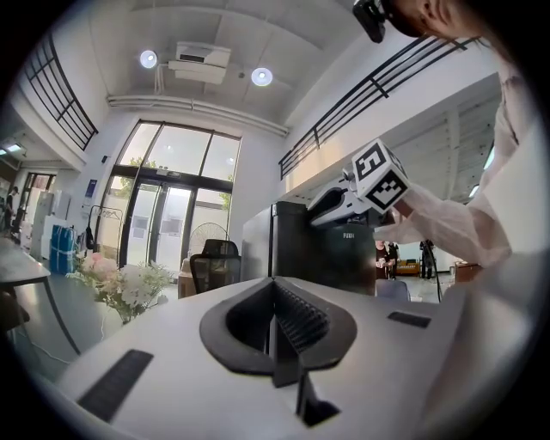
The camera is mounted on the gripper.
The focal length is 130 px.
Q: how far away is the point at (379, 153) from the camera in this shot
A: 0.144 meters
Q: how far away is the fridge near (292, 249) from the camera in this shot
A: 0.264 meters
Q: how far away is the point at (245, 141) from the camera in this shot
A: 3.693 meters
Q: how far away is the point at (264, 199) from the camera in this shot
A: 3.540 meters
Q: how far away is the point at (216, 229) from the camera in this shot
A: 3.057 meters
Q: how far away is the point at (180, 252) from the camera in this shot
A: 2.637 meters
